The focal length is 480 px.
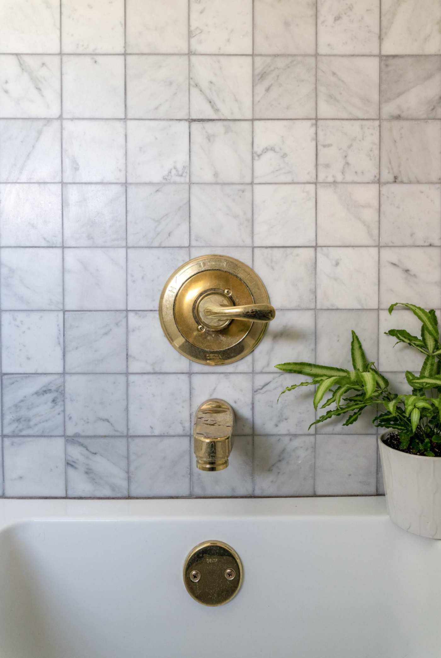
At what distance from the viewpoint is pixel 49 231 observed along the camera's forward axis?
885mm

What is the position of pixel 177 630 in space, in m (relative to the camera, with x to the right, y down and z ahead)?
(-0.07, 0.51, 0.82)

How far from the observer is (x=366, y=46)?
2.84 ft

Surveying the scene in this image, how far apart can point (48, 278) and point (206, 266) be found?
0.97 feet

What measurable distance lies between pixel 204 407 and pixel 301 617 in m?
0.39

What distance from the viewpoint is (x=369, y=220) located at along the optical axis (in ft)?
2.90

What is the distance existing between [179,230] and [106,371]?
0.30 m

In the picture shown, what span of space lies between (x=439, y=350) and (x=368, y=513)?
1.02 ft

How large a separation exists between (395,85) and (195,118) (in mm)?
370

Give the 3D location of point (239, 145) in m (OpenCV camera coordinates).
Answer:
(0.03, -0.33, 0.87)

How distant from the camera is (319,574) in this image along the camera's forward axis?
0.82 m

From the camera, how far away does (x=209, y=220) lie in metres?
0.88

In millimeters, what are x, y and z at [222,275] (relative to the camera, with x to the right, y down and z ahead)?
(3, -99, 882)

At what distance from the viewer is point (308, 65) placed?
2.84 ft

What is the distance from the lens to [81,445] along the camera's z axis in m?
0.91

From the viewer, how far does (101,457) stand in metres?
0.91

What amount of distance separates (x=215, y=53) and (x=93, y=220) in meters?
0.37

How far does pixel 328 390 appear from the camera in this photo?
33.2 inches
